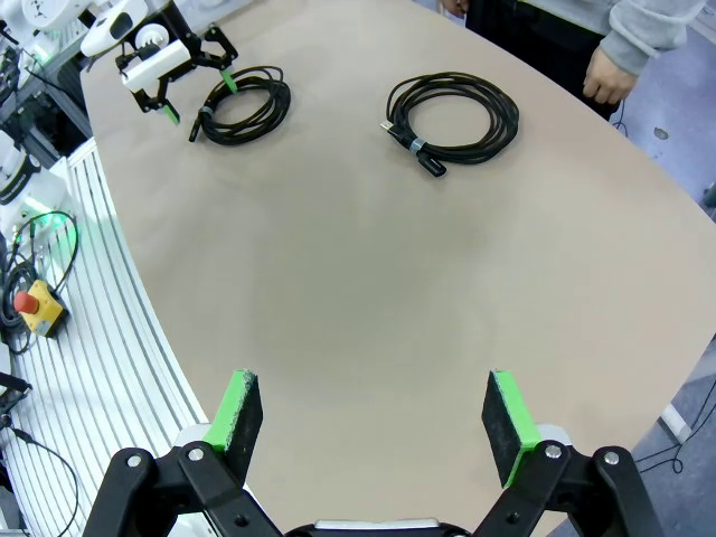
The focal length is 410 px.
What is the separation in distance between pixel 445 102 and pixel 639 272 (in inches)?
12.40

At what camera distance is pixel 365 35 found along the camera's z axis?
0.560 meters

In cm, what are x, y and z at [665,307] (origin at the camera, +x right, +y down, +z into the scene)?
(32.2, 2.8, 33.9)

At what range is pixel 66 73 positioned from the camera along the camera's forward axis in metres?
1.418

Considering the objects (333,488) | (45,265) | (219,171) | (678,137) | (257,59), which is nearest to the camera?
(333,488)

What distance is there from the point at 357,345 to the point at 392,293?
6.0 centimetres

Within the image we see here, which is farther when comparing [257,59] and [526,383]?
[257,59]

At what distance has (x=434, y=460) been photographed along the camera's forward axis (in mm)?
325

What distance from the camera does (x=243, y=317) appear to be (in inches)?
15.89

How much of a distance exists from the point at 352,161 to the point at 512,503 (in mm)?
432

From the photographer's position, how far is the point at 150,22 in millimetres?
342

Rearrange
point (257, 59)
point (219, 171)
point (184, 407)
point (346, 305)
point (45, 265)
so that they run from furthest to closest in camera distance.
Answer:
point (45, 265), point (257, 59), point (184, 407), point (219, 171), point (346, 305)

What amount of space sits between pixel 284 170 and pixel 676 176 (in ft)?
5.857

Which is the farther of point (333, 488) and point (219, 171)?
point (219, 171)

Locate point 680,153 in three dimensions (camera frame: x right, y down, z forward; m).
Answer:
(1.510, -0.601, 1.396)

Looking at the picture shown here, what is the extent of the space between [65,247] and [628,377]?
3.181 ft

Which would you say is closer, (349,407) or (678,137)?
(349,407)

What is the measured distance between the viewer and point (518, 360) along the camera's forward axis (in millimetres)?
348

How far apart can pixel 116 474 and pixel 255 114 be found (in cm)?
50.0

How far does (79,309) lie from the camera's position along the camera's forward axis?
2.038 ft

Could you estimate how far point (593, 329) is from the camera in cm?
34.6

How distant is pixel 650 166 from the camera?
15.86 inches

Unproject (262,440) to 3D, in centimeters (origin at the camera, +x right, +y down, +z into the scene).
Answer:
(-9.3, 15.0, 35.2)
